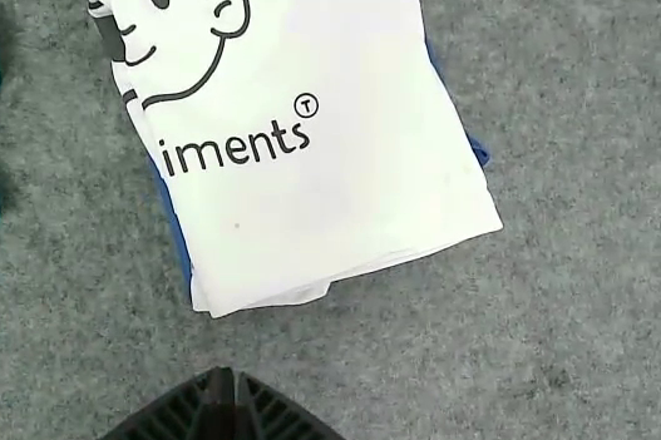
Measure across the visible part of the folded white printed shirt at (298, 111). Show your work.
Actual span ≈ 13.9 cm
Opposite edges: (154, 163), (431, 65)
Span in the image = sqrt((431 - 154)^2 + (163 - 65)^2) = 294 px
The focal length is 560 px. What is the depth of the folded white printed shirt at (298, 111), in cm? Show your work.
Depth = focal length * actual span / span in the image = 560 * 13.9 / 294 = 26.5 cm
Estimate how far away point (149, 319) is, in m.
0.281
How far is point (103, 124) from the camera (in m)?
0.279
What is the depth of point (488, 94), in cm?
32.2
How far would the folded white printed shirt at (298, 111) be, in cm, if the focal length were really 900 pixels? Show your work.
Depth = focal length * actual span / span in the image = 900 * 13.9 / 294 = 42.6 cm
